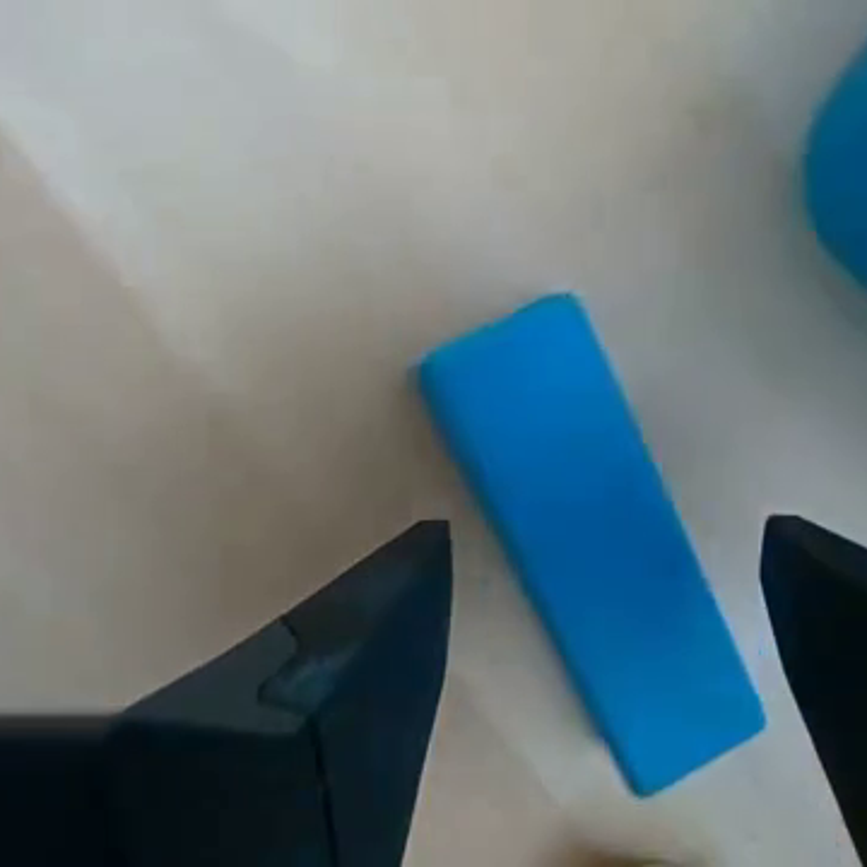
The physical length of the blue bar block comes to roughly 0.079 metres.
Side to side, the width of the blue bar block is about 0.027 metres.
